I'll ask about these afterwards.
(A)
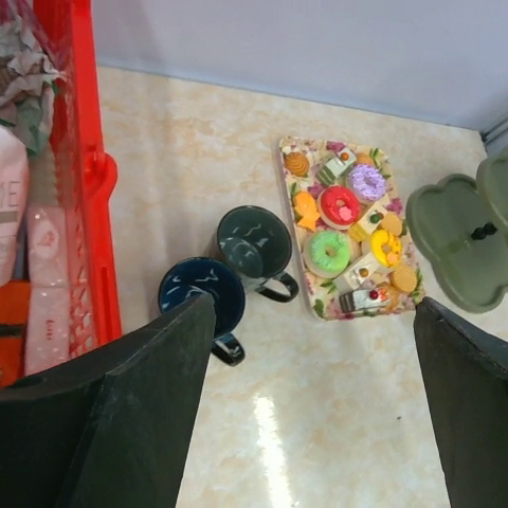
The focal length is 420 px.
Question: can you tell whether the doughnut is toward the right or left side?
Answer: right

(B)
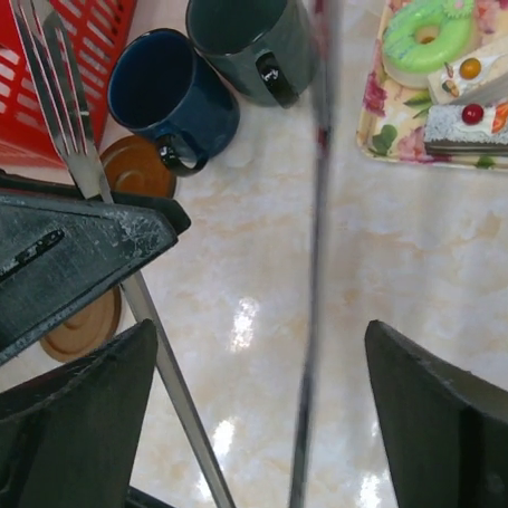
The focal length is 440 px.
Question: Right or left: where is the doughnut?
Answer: right

